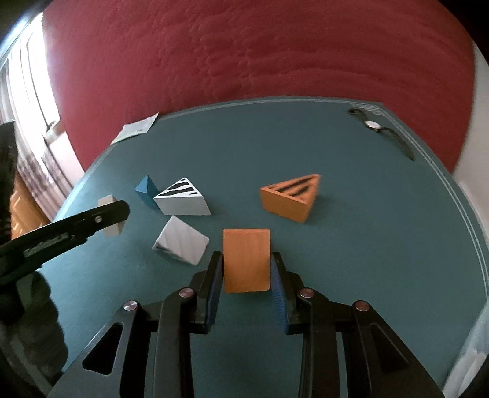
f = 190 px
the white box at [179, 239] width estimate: 4.1 centimetres.
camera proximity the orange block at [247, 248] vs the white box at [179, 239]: The orange block.
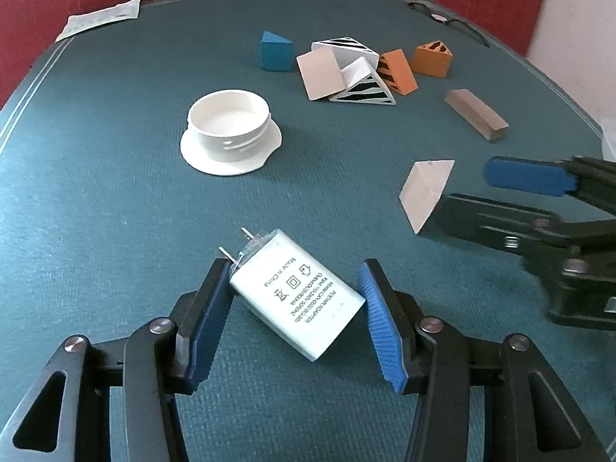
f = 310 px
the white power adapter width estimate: 2.8 centimetres.
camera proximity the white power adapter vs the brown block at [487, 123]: The white power adapter.
